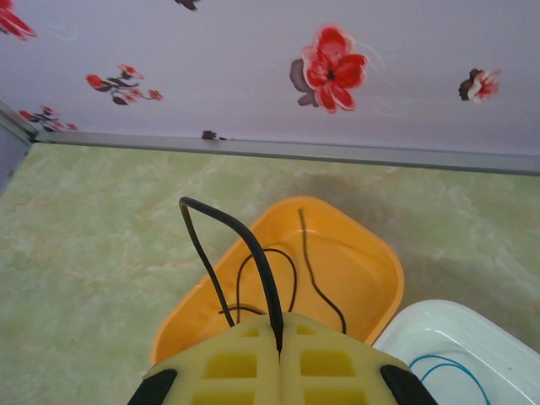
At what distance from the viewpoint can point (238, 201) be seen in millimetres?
454

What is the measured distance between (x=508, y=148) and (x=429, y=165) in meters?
0.095

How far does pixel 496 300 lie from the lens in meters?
0.333

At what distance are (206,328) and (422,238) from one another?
268 mm

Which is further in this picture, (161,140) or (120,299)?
(161,140)

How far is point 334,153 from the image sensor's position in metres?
0.463

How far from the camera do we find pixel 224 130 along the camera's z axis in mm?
514

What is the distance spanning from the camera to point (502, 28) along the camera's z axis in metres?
0.287

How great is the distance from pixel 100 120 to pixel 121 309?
335 mm

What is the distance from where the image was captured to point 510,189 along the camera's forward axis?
38.2cm

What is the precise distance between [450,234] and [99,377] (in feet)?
1.453

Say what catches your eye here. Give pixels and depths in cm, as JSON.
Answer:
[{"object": "orange bin", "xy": [380, 262], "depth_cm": 34.0}]

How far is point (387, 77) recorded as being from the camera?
35.9 cm

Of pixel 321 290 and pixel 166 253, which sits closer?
pixel 321 290

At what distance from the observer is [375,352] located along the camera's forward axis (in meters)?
0.069

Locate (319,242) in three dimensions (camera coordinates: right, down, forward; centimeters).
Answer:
(5.6, 4.7, 39.5)

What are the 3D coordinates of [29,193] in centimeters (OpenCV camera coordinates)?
(-41.0, -1.6, 55.0)

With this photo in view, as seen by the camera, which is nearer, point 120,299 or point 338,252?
point 338,252
